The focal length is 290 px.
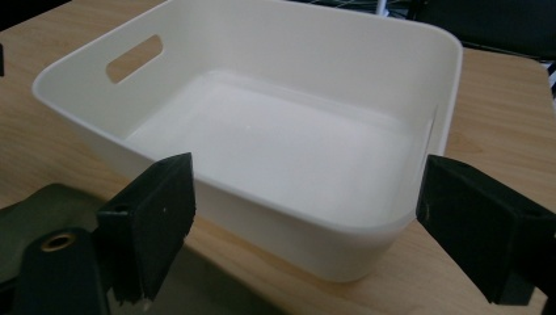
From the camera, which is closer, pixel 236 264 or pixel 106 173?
pixel 236 264

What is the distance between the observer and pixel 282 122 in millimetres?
297

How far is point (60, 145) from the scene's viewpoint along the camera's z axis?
298mm

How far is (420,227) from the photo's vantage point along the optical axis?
0.21 metres

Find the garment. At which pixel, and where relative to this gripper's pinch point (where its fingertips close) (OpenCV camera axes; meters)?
(39, 215), offset (-0.194, 0.037, 0.109)

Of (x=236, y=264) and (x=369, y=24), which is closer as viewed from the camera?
(x=236, y=264)

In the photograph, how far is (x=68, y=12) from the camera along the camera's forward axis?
53.6 cm

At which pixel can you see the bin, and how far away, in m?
[274,138], 0.282 m

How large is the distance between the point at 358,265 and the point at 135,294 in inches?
4.71

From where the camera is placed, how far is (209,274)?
19.8 centimetres

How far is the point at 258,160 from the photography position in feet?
0.87

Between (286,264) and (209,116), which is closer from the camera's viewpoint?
(286,264)

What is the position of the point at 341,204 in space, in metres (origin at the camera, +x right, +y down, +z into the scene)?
(0.052, 0.037, 0.230)

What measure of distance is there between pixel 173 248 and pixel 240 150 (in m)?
0.20

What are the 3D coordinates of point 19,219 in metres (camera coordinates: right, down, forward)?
(-0.202, 0.048, 0.221)

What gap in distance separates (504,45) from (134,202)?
0.92 meters

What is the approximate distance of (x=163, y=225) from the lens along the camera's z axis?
0.07m

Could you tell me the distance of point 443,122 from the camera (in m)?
0.16

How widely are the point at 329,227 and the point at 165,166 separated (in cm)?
7.0
